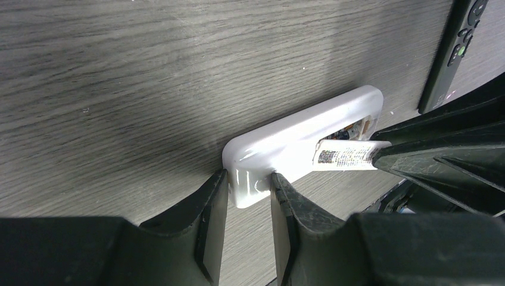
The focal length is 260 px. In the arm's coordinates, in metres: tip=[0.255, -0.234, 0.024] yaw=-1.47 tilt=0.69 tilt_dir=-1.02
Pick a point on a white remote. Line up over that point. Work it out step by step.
White remote: pixel (286, 140)
Spot straight below the gripper: (247, 175)
Offset right in the image ≈ 0.024 m
Offset up in the image ≈ 0.019 m
Image right, in the arm's axes = (cos(yaw), sin(yaw)) = (cos(-1.47), sin(-1.47)) = (0.101, -0.995)
Image up, in the arm's axes = (-sin(yaw), cos(yaw)) = (0.995, 0.101)
Move = offset right × image right + offset up × image up = 0.024 × (0.101, -0.995) + 0.019 × (0.995, 0.101) = (0.021, -0.022) m
Target = tip + move = (0.255, -0.234) + (0.021, -0.022) = (0.276, -0.256) m
Distance to move = √(0.021² + (-0.022)²) = 0.030 m
Lined up to begin with (within 0.02 m)? 0.030 ≥ 0.02, so no
